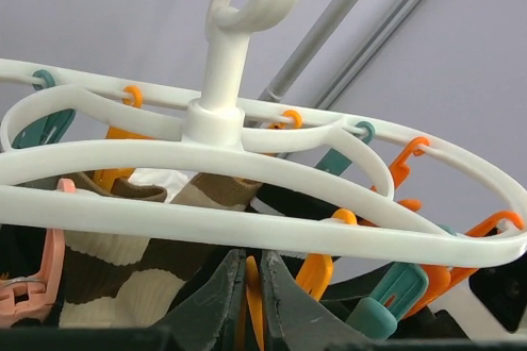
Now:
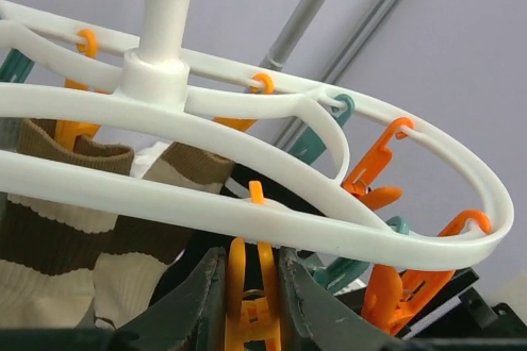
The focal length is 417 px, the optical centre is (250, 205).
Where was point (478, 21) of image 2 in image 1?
[461, 65]
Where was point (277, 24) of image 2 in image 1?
[274, 56]
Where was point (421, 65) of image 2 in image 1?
[407, 101]
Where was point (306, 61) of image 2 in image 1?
[299, 91]
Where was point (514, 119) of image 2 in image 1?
[493, 157]
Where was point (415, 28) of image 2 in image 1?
[403, 66]
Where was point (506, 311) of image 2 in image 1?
moved
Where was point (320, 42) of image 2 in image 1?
[314, 74]
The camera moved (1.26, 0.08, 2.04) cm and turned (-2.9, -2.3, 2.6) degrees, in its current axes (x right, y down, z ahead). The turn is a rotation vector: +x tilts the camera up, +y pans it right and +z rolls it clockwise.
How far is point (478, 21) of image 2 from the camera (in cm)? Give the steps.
Same point in image 1: (461, 65)
Lens distortion: small
Corrected for the turn = (461, 65) rotated by (2.9, 2.3, -2.6) degrees = (479, 27)
Shift in y = 27 - 21 = 6 px, too small to triangulate
Depth by eye: about 63.6 cm
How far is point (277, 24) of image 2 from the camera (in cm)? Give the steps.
Same point in image 1: (274, 56)
Lens distortion: small
Corrected for the turn = (274, 56) rotated by (2.9, 2.3, -2.6) degrees = (284, 30)
Shift in x = 284 - 277 = 7 px, too small to triangulate
Depth by eye: about 67.3 cm
